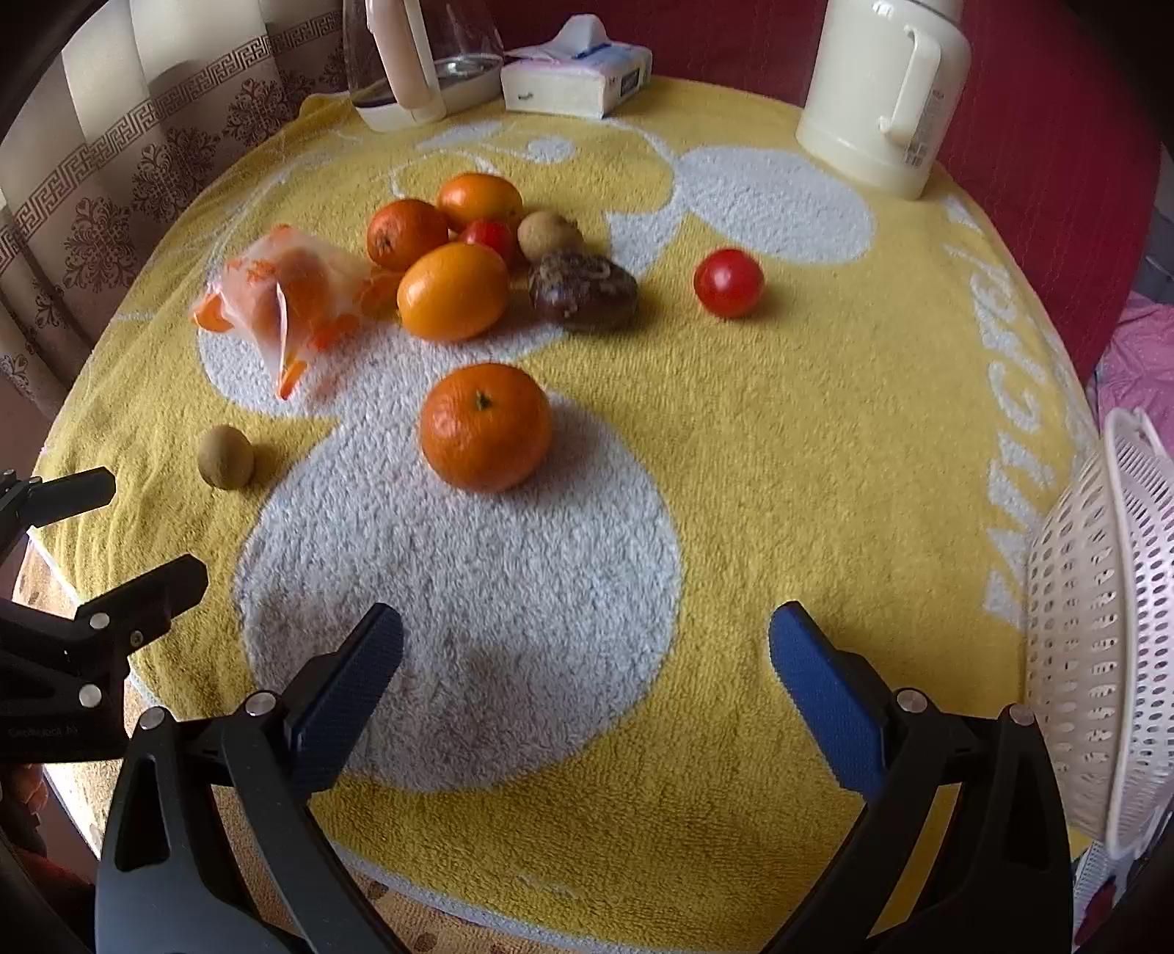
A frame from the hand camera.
the plastic bag at (295, 293)-the tangerine at (486, 428) closer to camera - The tangerine.
the tangerine at (486, 428) width (real) - 3.9 centimetres.
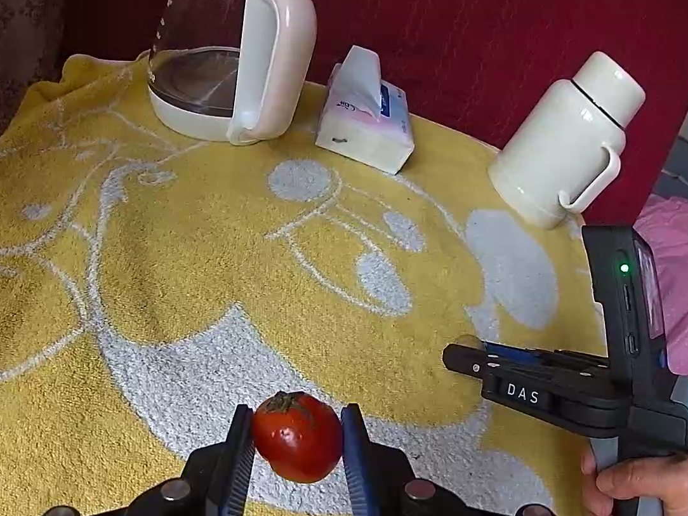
the tissue pack-the red tomato closer to camera - The red tomato.
the red tomato width (real) - 3.0 centimetres.
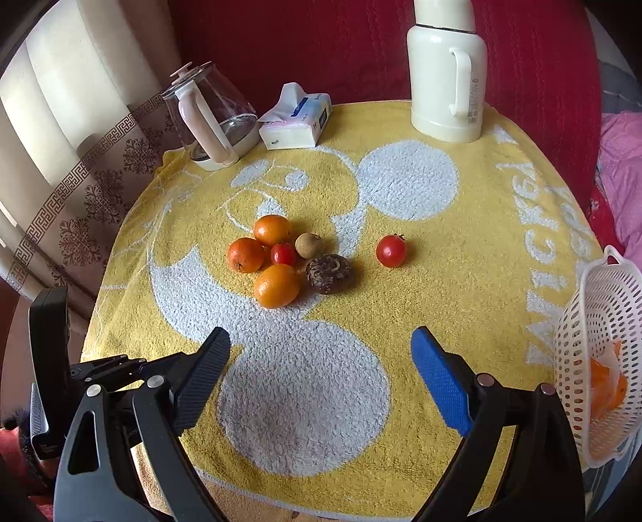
the orange at (277, 287) width (real) - 4.3 centimetres.
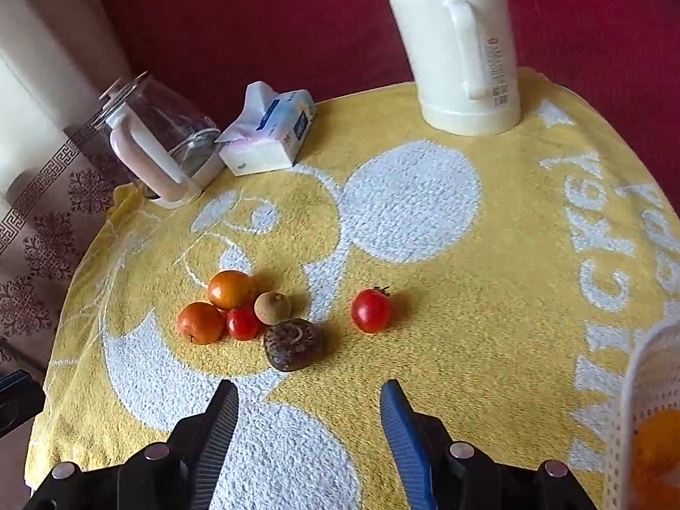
the dark brown round fruit at (293, 344) width (real) - 4.1 centimetres.
